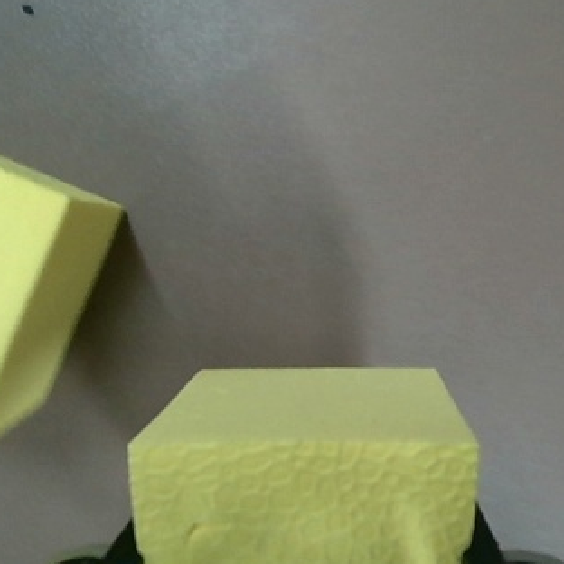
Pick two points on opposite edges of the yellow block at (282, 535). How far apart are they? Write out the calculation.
True span ≈ 5.8 cm
Opposite edges: (136, 535), (470, 535)
Span in pixels = 470 - 136 = 334 px
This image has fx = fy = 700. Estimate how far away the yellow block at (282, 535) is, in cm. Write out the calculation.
Depth = focal length × true span / span in pixels = 700 × 5.8 / 334 = 12.2 cm
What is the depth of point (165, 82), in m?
0.207
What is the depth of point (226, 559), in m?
0.119
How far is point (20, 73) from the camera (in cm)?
20.1
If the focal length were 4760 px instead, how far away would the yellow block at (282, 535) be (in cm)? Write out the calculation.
Depth = focal length × true span / span in pixels = 4760 × 5.8 / 334 = 82.7 cm
